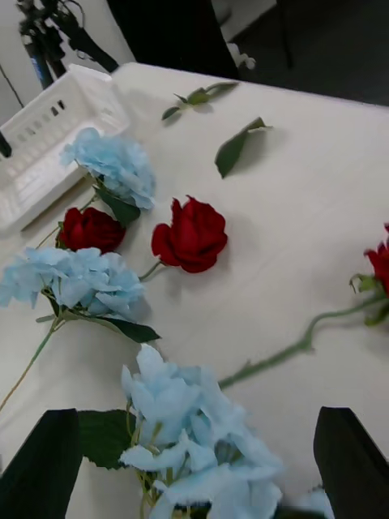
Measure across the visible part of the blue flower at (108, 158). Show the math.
True size ≈ 13.9 cm
Edge pixels: (76, 138), (155, 187)
Apparent size = √((155 − 76)² + (187 − 138)²) = 93 px
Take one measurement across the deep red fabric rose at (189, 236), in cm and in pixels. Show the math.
True size ≈ 8.4 cm
Edge pixels: (173, 265), (209, 204)
Apparent size = √((209 − 173)² + (265 − 204)²) = 71 px
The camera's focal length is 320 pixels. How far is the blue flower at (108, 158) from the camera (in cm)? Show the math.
Depth = focal length × true size ÷ apparent size = 320 × 13.9 ÷ 93 = 47.8 cm
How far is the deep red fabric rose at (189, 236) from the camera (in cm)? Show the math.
Depth = focal length × true size ÷ apparent size = 320 × 8.4 ÷ 71 = 37.9 cm
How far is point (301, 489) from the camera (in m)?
0.23
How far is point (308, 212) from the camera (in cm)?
37.0
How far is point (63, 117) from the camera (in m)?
0.78
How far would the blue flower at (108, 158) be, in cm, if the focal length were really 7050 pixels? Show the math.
Depth = focal length × true size ÷ apparent size = 7050 × 13.9 ÷ 93 = 1053.7 cm
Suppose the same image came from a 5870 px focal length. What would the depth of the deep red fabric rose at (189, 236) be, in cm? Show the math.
Depth = focal length × true size ÷ apparent size = 5870 × 8.4 ÷ 71 = 694.5 cm
